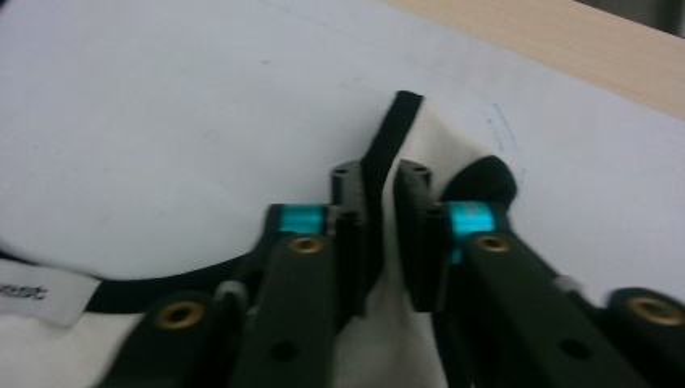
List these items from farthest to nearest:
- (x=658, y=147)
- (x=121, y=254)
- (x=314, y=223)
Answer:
(x=658, y=147)
(x=121, y=254)
(x=314, y=223)

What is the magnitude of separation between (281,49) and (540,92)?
10.1 cm

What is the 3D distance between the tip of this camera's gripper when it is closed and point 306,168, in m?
0.026

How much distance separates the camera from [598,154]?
12.3cm

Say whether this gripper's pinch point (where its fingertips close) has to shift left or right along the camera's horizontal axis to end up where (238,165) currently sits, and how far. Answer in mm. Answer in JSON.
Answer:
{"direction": "left", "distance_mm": 43}

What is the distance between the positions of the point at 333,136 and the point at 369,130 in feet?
0.042

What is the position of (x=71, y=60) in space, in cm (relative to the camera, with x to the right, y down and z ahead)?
(-10.3, -5.1, 13.3)

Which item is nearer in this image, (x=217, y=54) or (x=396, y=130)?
(x=396, y=130)

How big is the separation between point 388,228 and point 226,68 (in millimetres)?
89

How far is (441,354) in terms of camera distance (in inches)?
3.13

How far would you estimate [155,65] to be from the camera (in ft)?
0.435

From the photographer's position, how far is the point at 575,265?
0.351 feet

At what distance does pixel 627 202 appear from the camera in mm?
116

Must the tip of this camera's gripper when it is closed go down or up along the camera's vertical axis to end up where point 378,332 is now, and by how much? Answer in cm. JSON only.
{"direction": "down", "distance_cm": 2.6}

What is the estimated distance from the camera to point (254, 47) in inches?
5.40

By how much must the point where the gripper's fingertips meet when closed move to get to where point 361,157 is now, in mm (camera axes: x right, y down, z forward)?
(-3, -18, 1)

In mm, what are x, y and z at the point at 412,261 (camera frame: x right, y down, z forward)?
(16, 15, 81)

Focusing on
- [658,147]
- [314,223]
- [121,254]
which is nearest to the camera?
[314,223]

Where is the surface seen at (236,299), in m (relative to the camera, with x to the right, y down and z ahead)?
(-0.018, 0.018, 0.061)

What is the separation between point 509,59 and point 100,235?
158 millimetres

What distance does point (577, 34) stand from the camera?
0.157 m

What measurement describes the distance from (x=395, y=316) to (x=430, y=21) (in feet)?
0.395

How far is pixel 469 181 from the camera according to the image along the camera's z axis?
10.0cm

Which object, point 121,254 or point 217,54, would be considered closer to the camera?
point 121,254

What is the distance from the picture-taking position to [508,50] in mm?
140

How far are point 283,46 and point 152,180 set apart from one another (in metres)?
0.070
